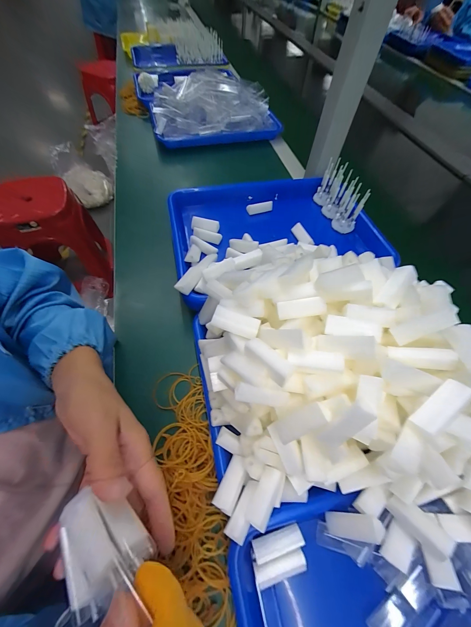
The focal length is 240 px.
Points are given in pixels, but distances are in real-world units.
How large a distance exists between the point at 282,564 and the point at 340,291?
0.811ft

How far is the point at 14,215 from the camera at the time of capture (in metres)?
0.970

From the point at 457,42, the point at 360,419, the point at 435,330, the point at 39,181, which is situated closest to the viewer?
the point at 360,419

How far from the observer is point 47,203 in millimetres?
1008

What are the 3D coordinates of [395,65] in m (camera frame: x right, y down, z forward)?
(0.927, -1.437, 1.417)

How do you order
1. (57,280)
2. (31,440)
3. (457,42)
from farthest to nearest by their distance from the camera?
(457,42) > (57,280) > (31,440)

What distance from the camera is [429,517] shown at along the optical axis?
8.23 inches

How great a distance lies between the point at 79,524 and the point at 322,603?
0.269 meters

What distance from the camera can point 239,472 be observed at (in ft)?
0.790

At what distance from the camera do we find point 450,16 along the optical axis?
145.9 cm

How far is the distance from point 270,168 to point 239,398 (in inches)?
25.27

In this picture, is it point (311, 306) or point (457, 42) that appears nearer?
point (311, 306)

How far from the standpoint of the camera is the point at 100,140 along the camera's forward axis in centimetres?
142.8

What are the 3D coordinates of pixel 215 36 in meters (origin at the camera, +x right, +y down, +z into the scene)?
(-0.079, -1.077, 0.951)

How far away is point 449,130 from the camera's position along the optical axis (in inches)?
45.01

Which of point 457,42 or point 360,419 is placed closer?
point 360,419

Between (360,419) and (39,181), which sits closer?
(360,419)

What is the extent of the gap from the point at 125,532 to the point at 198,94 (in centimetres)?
86.0

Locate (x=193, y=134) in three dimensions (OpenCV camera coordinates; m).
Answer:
(-0.107, -0.455, 0.621)

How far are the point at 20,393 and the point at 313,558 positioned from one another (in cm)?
35.7

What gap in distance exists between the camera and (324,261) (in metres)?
0.255

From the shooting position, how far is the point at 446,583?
0.188 meters

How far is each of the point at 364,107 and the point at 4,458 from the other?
1336 mm
